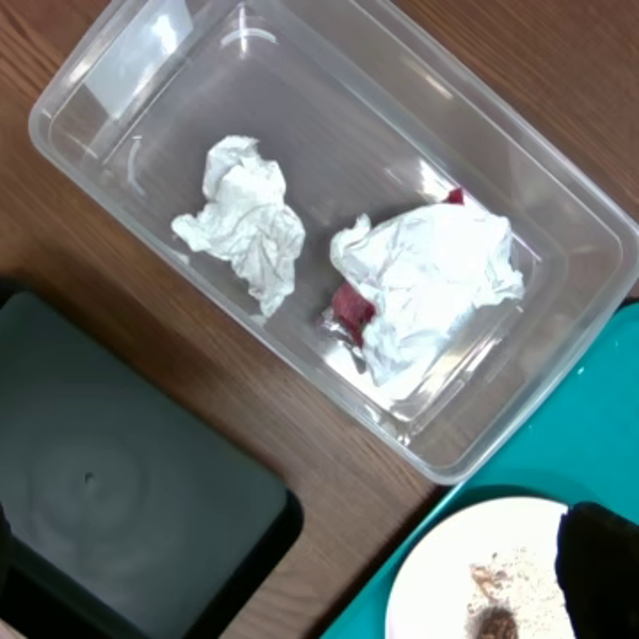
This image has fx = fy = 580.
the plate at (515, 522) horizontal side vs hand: Right
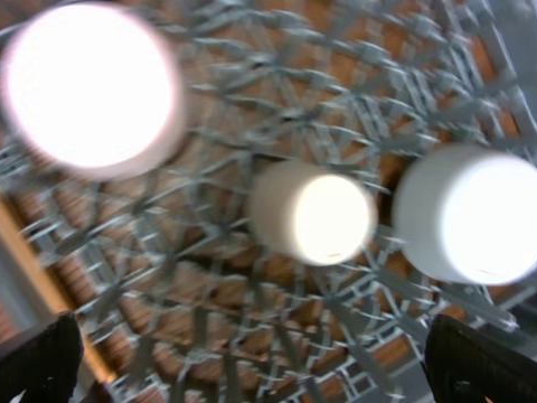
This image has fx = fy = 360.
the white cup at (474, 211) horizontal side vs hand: Right
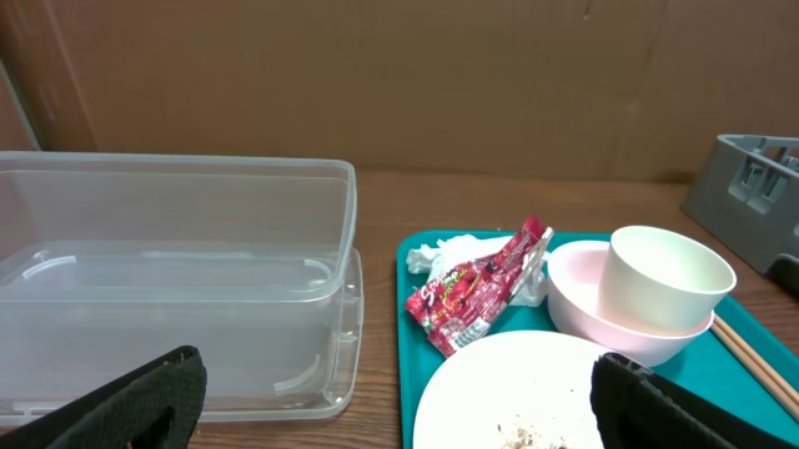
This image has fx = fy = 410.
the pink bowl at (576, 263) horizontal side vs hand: Right
